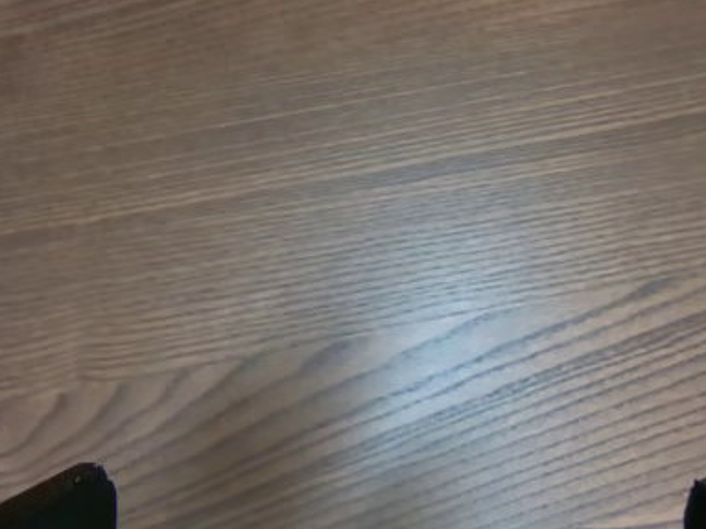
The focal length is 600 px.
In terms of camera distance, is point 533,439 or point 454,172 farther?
point 454,172

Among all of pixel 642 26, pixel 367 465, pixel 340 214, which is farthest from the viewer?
pixel 642 26

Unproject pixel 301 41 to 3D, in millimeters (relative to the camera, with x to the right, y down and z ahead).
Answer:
(-30, -133, 366)

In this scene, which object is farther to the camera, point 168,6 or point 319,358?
point 168,6

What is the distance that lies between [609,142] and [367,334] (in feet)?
0.605

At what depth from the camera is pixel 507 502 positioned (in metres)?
0.301

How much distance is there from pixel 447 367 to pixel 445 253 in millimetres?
64

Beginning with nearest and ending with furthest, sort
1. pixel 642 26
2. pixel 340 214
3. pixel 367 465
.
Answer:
pixel 367 465, pixel 340 214, pixel 642 26

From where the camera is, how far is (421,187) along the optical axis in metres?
0.343

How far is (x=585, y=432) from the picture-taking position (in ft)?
1.014

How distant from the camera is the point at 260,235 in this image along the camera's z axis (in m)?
0.338

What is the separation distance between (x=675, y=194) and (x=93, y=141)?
33.8 cm

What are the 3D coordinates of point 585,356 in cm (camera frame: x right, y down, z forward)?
(12.8, 5.1, 31.9)

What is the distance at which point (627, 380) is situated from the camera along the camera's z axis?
315mm

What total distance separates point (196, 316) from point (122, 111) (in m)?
0.128

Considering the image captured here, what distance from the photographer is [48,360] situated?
32.3 cm

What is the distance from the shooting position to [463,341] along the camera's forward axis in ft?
1.055

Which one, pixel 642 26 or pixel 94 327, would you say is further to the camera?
pixel 642 26

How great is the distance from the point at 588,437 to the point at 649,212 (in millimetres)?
136

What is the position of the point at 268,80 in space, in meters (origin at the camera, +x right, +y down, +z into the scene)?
(-0.049, -0.108, 0.361)

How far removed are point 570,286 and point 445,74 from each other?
0.480 feet

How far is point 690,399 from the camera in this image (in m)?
0.312

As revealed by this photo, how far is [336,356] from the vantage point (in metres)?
0.321
